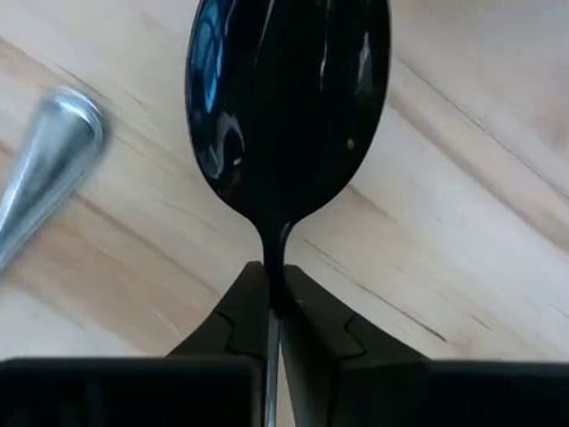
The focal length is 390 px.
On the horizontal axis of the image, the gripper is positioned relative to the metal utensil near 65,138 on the right.
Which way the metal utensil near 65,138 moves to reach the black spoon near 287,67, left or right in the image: right.
